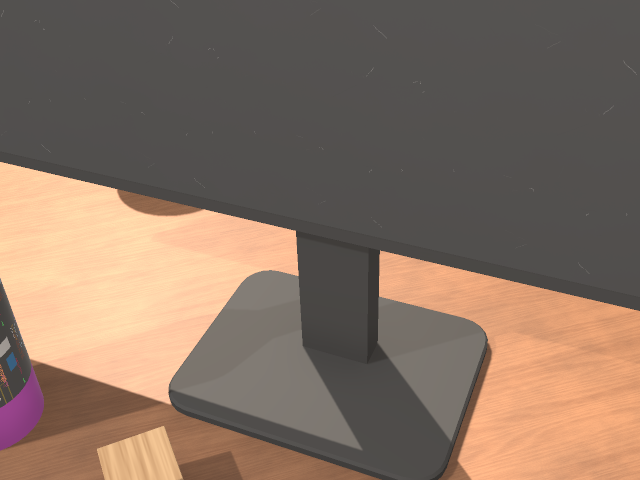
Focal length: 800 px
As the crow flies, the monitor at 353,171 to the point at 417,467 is 21.0 cm.
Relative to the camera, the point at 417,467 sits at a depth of 55.4 cm.
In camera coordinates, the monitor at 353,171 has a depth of 51.0 cm.
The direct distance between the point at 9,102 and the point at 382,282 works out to 34.2 cm.
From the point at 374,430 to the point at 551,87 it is 27.9 cm.
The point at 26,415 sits 59.1 cm from the camera.
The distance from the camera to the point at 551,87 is 42.6 cm.
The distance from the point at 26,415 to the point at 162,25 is 30.1 cm.
